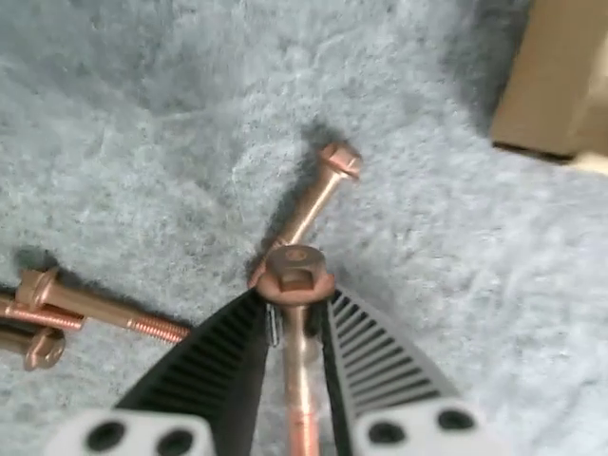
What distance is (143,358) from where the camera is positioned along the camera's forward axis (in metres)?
0.202

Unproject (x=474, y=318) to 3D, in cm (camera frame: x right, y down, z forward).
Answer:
(8.1, 4.3, 20.4)

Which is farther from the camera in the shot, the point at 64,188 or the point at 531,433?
the point at 531,433

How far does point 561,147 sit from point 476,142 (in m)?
0.052

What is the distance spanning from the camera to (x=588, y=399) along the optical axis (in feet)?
0.729

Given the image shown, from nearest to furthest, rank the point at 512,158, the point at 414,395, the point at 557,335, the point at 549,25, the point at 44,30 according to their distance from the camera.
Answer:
the point at 414,395
the point at 549,25
the point at 44,30
the point at 512,158
the point at 557,335

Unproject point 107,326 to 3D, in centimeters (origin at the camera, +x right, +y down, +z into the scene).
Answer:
(-9.0, 4.5, 19.7)

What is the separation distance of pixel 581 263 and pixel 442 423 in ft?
0.538

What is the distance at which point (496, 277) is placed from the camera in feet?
0.651

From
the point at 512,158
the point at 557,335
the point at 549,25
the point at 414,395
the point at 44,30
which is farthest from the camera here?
the point at 557,335

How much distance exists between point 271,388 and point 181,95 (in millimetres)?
140

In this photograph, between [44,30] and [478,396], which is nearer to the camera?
[44,30]

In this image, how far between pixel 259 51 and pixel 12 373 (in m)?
0.185

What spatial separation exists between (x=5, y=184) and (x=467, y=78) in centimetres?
19.1

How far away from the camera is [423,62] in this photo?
168 mm

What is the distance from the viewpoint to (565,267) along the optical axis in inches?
7.82

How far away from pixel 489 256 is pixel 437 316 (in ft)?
0.121

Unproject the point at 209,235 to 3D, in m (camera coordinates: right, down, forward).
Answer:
(-0.041, 0.003, 0.186)

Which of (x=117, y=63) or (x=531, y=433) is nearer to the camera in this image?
(x=117, y=63)

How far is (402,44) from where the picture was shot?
166 millimetres

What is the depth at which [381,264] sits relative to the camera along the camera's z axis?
0.636ft

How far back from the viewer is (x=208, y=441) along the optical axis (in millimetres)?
69

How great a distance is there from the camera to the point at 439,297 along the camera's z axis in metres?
0.200
